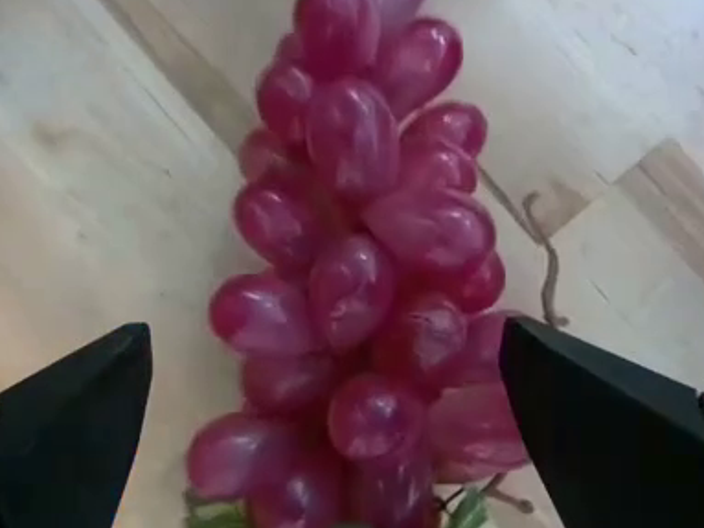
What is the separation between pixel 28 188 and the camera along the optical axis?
0.156m

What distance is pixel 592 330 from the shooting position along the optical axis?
0.163 m

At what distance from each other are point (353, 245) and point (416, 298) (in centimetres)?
1.5

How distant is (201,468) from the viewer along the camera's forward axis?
0.401ft

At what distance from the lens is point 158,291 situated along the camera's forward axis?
158mm

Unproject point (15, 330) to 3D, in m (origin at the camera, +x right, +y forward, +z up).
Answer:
(-0.092, 0.156, -0.018)

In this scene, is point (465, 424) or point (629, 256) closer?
point (465, 424)

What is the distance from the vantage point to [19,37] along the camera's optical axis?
155 millimetres

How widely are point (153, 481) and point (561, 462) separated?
110 millimetres

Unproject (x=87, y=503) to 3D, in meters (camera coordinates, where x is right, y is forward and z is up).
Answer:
(-0.035, 0.076, -0.032)

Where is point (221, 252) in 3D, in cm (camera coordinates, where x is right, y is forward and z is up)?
(-3.5, 15.8, 0.3)

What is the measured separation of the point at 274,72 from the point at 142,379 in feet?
0.218

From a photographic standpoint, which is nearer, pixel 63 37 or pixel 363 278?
pixel 363 278

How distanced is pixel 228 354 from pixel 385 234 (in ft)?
0.219

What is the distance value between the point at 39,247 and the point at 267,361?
0.081m

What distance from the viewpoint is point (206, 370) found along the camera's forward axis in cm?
15.9

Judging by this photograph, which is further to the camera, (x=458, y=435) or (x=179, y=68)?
(x=179, y=68)

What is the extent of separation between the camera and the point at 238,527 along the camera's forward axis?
0.120 m

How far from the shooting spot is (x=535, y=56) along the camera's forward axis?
0.161m

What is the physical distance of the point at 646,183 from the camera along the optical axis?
0.163 meters

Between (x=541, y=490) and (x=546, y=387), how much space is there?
79 mm
